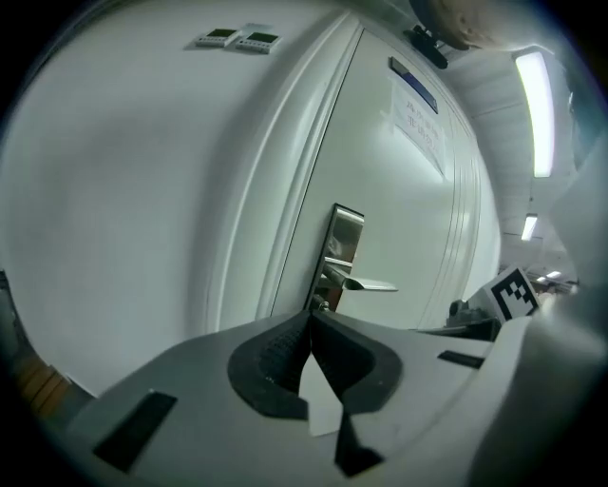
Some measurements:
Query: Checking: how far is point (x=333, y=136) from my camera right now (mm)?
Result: about 239 millimeters
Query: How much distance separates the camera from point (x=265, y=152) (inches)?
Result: about 7.3 inches
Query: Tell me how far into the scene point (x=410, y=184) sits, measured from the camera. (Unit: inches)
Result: about 12.3 inches
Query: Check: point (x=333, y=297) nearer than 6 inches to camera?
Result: no
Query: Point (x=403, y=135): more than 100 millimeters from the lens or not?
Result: yes
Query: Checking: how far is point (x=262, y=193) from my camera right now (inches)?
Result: about 7.8 inches
